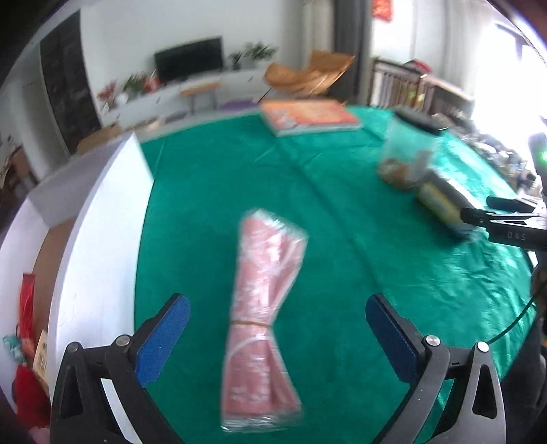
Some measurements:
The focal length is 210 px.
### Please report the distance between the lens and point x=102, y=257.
Relative to the camera, point x=102, y=257 sits at a depth of 134 mm.

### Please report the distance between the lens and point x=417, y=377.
Relative to the camera, point x=417, y=377 sits at a depth of 50 mm.

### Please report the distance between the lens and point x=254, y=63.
Relative to the camera, point x=254, y=63 sits at a depth of 2004 mm.

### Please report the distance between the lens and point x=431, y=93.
Relative to the camera, point x=431, y=93 sits at a depth of 1825 mm.

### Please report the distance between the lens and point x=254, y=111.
Relative to the camera, point x=254, y=111 sits at a depth of 1910 mm.

